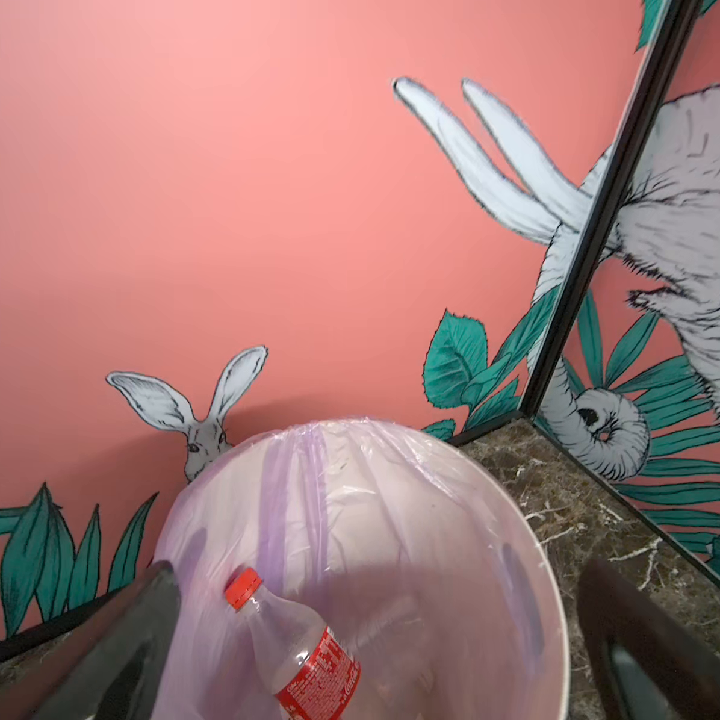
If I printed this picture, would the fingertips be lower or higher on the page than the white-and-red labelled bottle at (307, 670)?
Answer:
higher
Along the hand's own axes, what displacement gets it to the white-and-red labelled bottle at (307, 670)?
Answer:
left 0.051m, down 0.277m, forward 0.123m
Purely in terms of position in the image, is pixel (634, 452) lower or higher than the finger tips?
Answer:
higher
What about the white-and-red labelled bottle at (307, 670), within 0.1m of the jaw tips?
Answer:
no
